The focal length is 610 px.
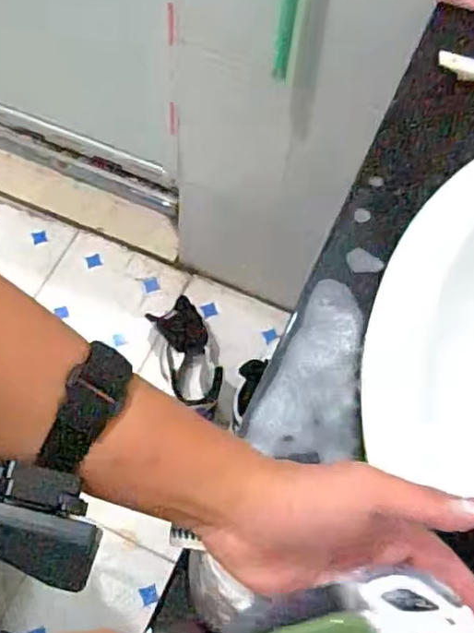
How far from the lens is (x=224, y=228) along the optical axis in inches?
55.83

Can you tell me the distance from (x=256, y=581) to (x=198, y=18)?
1.11 metres

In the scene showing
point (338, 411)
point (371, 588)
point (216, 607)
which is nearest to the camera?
point (371, 588)

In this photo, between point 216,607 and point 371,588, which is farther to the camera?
point 216,607

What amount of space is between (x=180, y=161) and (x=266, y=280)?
0.33 meters

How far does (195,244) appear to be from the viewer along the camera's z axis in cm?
144.4

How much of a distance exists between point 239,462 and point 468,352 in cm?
38.3

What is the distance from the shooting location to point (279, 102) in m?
1.26

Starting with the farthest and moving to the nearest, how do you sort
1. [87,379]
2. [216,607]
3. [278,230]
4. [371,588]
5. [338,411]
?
[278,230]
[338,411]
[216,607]
[371,588]
[87,379]

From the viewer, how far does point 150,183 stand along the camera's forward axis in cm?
145.2

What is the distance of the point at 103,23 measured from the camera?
125.9 cm

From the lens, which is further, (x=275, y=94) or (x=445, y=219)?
(x=275, y=94)

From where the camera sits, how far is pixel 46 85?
4.671ft

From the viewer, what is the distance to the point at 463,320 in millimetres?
607

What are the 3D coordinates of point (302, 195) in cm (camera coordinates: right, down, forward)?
(13.1, -25.2, 134.2)

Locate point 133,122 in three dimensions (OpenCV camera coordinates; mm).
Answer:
(-241, -430, 1397)

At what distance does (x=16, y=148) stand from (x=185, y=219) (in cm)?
46.9

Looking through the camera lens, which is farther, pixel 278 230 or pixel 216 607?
pixel 278 230

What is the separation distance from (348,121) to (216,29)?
0.996ft

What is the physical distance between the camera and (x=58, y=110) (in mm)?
1450

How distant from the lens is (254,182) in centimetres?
136.8

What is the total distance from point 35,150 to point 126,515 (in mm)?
907

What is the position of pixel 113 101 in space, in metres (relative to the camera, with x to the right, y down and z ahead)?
(-0.283, -0.476, 1.391)
